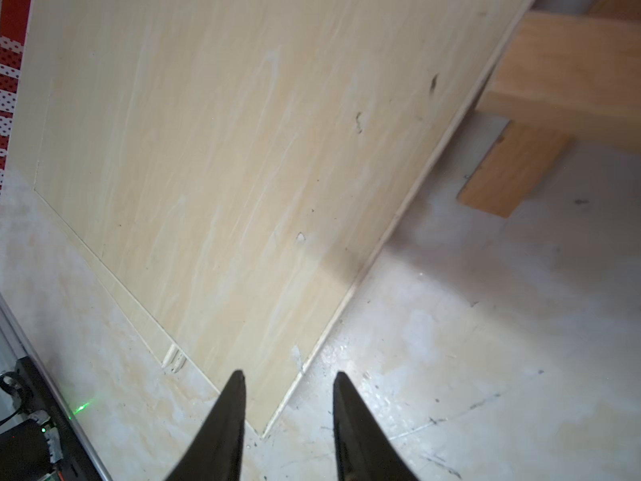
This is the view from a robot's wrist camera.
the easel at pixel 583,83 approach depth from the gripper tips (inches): 1
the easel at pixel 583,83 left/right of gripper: right
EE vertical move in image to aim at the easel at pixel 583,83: up
